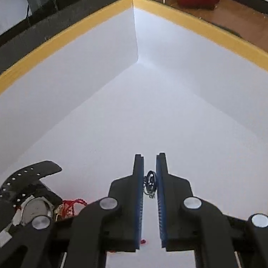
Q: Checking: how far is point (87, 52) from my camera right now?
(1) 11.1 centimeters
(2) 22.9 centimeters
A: 2
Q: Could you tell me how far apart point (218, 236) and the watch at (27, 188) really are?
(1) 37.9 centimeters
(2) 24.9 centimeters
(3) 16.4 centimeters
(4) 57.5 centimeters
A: 3
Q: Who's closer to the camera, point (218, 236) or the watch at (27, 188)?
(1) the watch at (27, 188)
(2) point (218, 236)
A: 2
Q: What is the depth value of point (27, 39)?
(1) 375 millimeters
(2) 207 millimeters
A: 1
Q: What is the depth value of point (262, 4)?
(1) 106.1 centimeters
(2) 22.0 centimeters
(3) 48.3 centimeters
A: 1
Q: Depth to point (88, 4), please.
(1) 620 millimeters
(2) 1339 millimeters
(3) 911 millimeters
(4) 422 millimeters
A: 4
